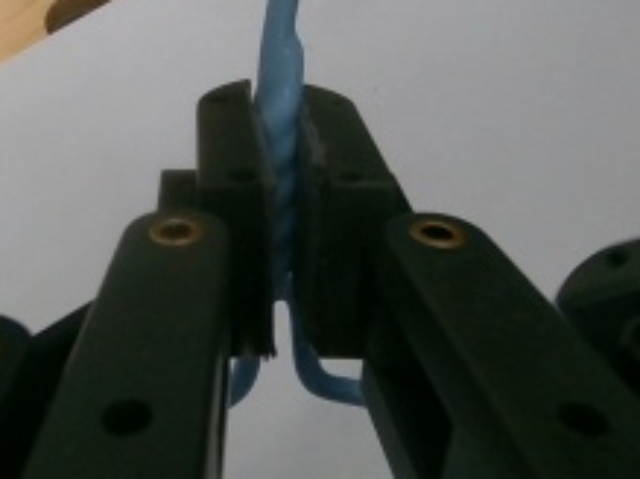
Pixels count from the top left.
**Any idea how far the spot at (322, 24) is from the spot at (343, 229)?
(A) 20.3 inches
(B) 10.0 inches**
B

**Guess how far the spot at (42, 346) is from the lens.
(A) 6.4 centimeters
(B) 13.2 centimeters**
A

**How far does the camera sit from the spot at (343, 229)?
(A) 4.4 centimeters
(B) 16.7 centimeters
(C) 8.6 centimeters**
C

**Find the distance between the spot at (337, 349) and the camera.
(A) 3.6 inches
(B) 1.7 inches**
A

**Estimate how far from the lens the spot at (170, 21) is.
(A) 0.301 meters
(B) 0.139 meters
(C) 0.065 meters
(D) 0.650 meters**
A

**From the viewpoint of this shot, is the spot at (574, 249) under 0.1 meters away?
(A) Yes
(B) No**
B

